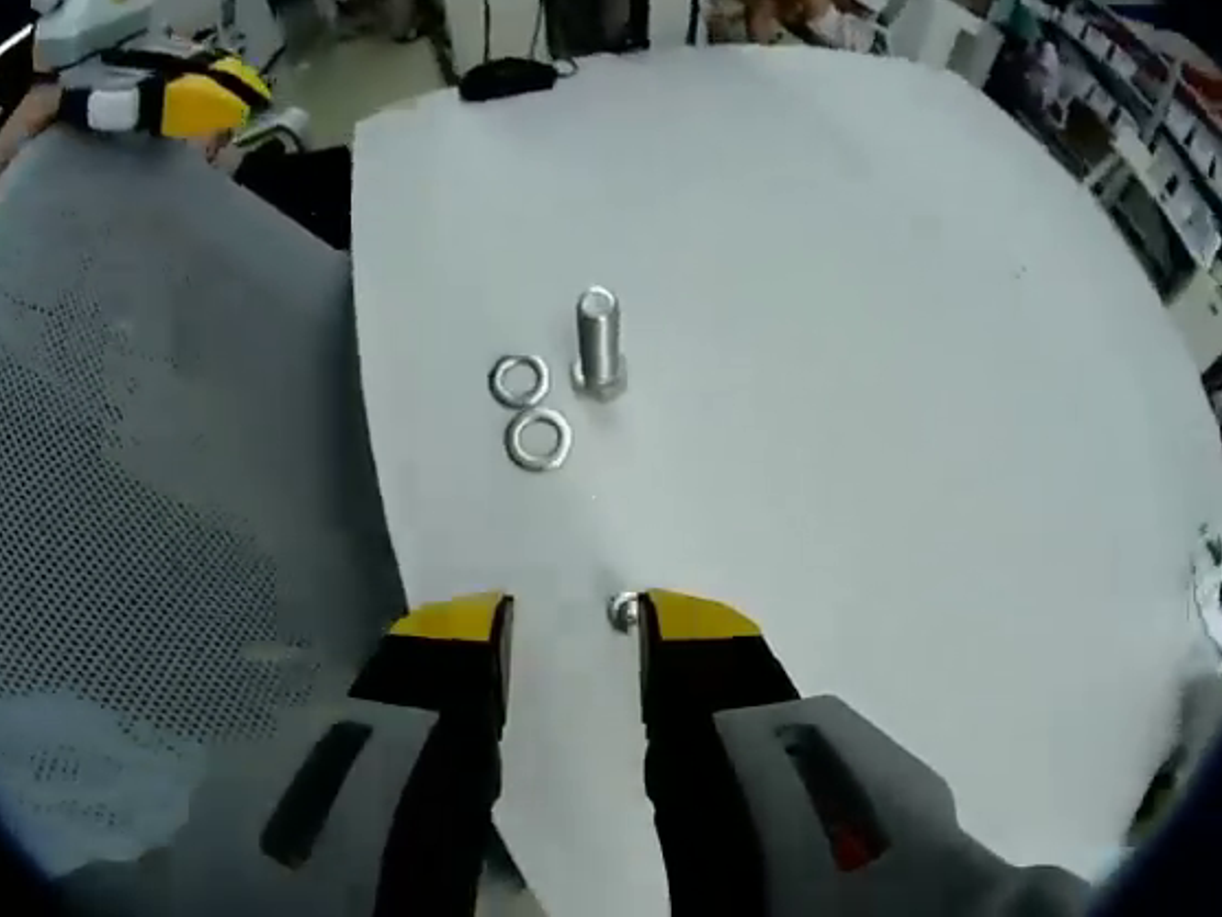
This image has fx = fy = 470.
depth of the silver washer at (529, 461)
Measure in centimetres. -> 24.7 centimetres
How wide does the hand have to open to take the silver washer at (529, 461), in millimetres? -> 36 millimetres
